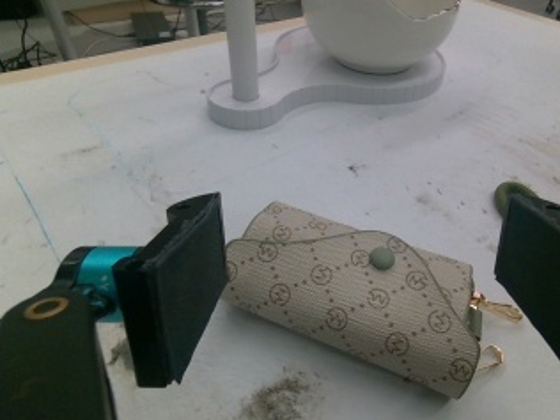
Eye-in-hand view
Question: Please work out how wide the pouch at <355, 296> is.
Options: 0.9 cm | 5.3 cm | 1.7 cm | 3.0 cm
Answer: 5.3 cm

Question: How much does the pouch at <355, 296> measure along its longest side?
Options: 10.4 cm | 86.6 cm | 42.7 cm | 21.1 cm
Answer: 10.4 cm

